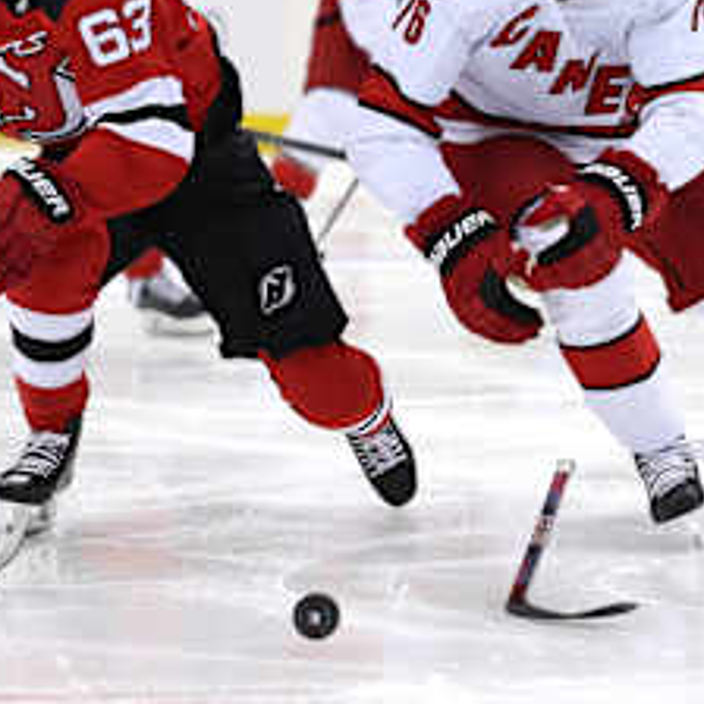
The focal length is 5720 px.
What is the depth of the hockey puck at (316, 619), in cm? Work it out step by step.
Endpoints: (291, 616), (340, 616)
Real span ≈ 5.9 cm
Span in pixels = 340 − 291 = 49 px
Distance from the camera = focal length × real span / span in pixels = 5720 × 5.9 / 49 = 688.7 cm
